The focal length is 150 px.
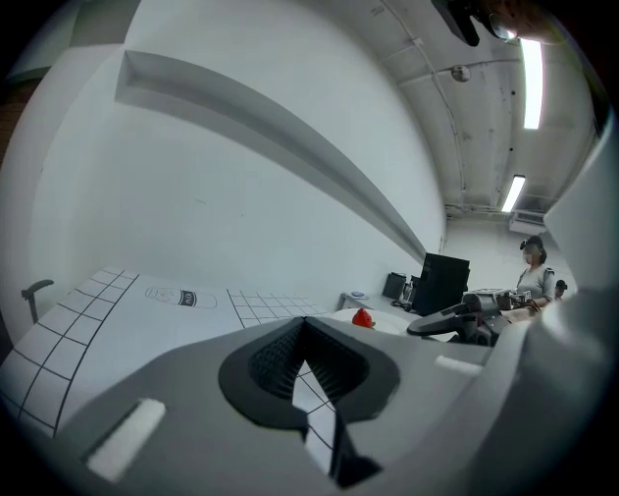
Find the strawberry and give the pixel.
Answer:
[362,317]

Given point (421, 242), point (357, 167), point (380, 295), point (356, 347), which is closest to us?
point (356, 347)

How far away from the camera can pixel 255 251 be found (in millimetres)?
606

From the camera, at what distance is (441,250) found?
3227 millimetres

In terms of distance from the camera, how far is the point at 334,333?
8.3 centimetres

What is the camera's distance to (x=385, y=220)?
4.056ft

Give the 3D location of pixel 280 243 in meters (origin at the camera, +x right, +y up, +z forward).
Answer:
(-0.135, 0.023, 0.669)

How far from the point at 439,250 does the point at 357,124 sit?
3.840 m

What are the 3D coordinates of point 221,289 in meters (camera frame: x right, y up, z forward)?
(-0.310, -0.145, 0.465)

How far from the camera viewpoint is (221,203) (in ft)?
1.624

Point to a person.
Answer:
[532, 277]

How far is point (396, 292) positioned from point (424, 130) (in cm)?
229.5

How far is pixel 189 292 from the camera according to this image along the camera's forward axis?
0.357 metres

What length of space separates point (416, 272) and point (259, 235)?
2683mm

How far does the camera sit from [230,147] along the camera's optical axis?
0.468 meters

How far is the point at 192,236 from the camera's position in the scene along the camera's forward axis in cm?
45.1

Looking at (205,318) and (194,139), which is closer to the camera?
(205,318)

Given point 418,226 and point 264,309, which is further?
point 418,226

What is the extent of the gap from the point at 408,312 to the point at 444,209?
3665 mm
